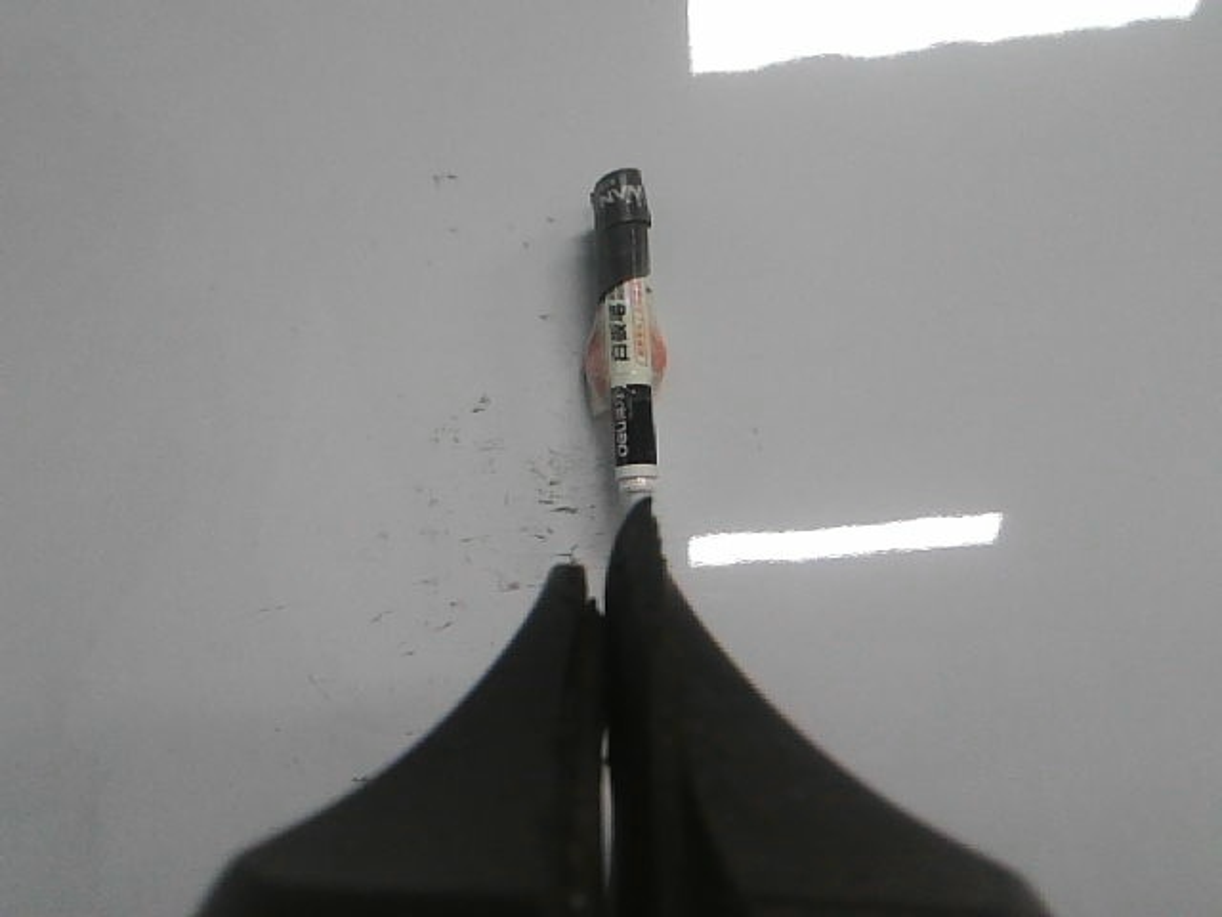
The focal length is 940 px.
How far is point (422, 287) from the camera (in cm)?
35.7
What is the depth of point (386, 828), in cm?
6.0
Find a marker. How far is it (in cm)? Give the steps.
Pixel: (625, 354)
Opposite edges: (626, 169), (626, 497)
Size in the image = 497 - 169 = 328 px
True size: about 11.6 cm
Distance = focal length * true size / size in the image = 940 * 11.6 / 328 = 33.2 cm
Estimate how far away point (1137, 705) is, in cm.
32.0
